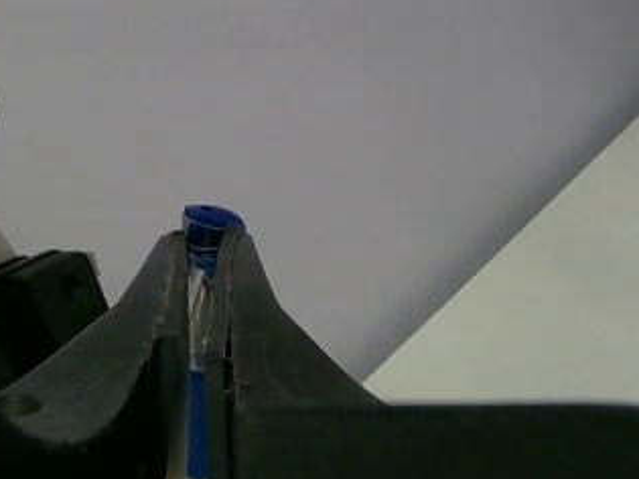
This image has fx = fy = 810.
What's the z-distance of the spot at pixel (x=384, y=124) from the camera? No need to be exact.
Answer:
69 cm.
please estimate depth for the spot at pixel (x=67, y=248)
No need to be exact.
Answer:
64 cm.
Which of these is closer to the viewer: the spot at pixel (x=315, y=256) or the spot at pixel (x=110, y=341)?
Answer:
The spot at pixel (x=110, y=341).
